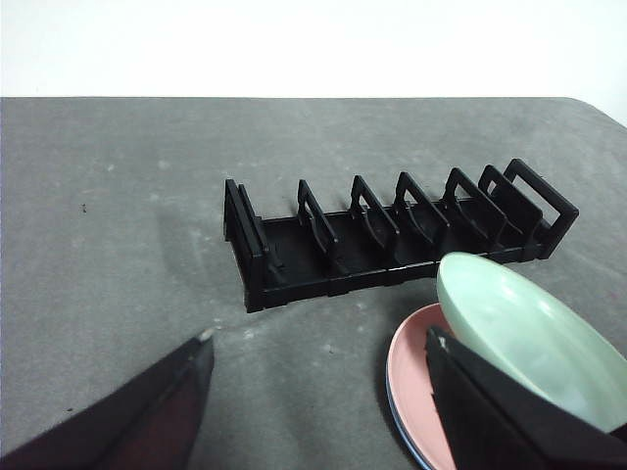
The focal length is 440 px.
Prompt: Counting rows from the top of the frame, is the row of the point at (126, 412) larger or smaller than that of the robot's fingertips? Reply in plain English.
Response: The row number is larger for the point at (126, 412).

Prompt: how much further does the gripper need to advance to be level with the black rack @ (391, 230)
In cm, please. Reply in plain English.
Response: The along-axis distance from the fingertips to the black rack @ (391, 230) works out to 32.8 cm.

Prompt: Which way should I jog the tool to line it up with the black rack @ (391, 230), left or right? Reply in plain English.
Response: To line up with the black rack @ (391, 230), the gripper must shift right.

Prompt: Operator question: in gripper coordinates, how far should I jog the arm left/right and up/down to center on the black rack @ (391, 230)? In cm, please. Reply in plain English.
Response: To line the gripper up with the black rack @ (391, 230) in its own frame, it should move 7.2 cm right and 8.5 cm down.

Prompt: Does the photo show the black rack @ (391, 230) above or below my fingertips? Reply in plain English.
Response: In the photo, the black rack @ (391, 230) is above the fingertips.

